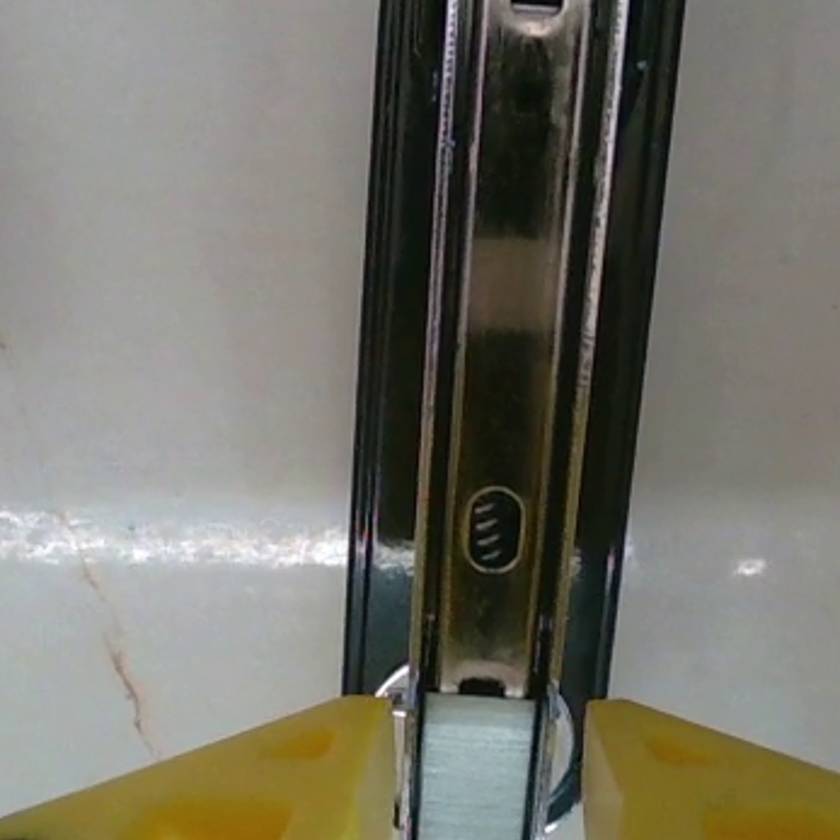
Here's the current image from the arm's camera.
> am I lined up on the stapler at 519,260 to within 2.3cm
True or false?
False
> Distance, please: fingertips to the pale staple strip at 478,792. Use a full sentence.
The pale staple strip at 478,792 sits 9mm from the gripper's fingertips.
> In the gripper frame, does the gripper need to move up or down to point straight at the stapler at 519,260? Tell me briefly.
Move the gripper up.
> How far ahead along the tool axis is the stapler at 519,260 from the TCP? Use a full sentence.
For the fingertips to be even with the stapler at 519,260, the arm must advance 13mm.
